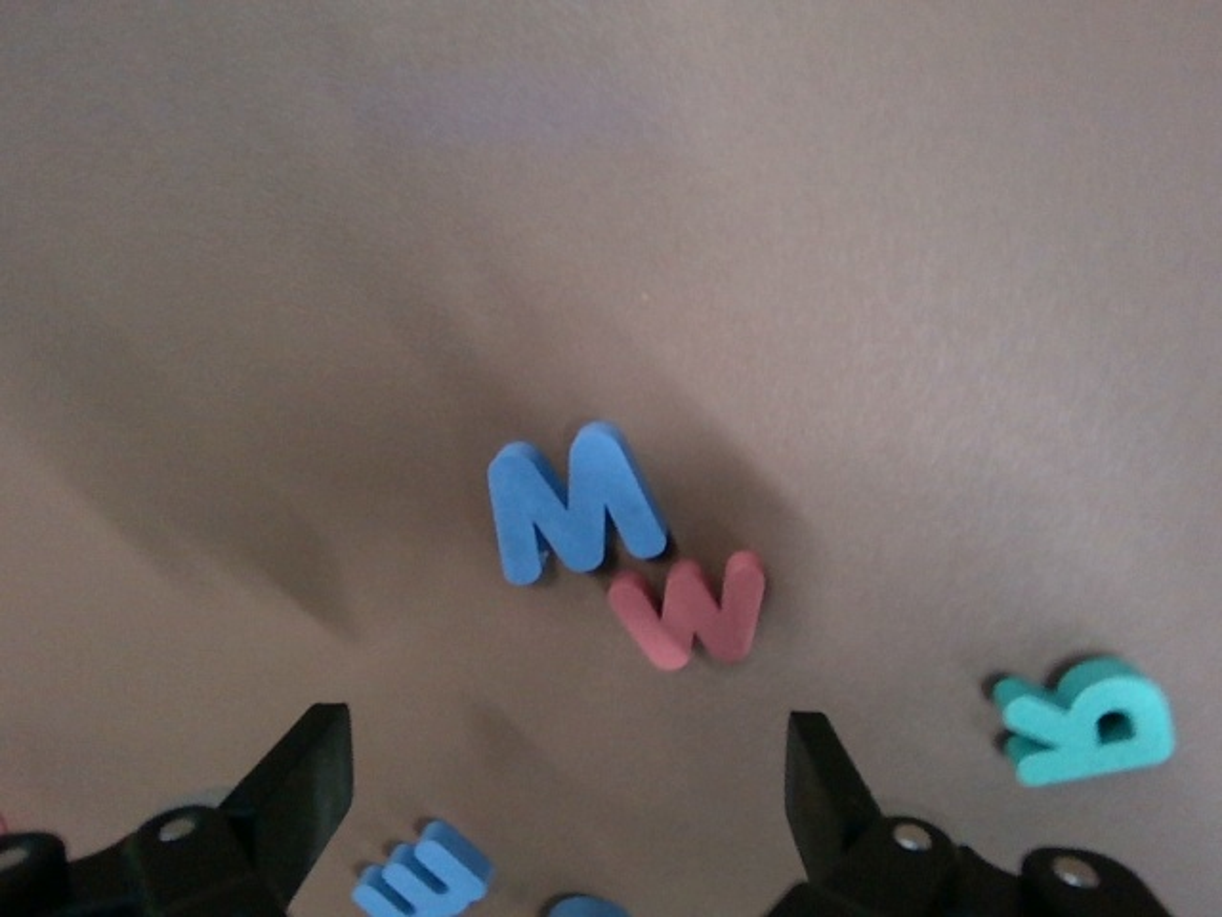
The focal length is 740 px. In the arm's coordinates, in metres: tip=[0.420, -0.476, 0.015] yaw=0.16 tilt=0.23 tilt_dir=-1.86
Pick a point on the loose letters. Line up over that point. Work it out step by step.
Loose letters: pixel (573, 503)
Spot straight below the gripper: (585, 685)
Error right in the image ≈ 0.000 m
Error up in the image ≈ 0.052 m
Image right, in the arm's axes = (cos(yaw), sin(yaw)) = (cos(0.16), sin(0.16)) = (0.987, 0.159)
Image up, in the arm's axes = (-sin(yaw), cos(yaw)) = (-0.159, 0.987)
Move = error right × image right + error up × image up = 0.000 × (0.987, 0.159) + 0.052 × (-0.159, 0.987) = (-0.008, 0.051) m
New position = tip + move = (0.420, -0.476) + (-0.008, 0.051) = (0.412, -0.425) m
Distance to move = √((-0.008)² + 0.051²) = 0.052 m
Already lined up (within 0.02 m)? 0.052 ≥ 0.02, so no
